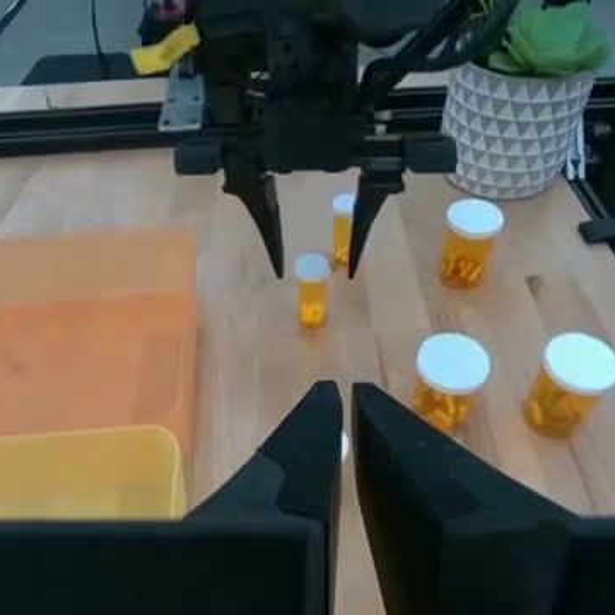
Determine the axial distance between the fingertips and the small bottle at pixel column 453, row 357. About 0.222 m.
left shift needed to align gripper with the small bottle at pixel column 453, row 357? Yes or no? No.
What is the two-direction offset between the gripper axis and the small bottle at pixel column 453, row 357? 0.088 m to the right / 0.090 m down.
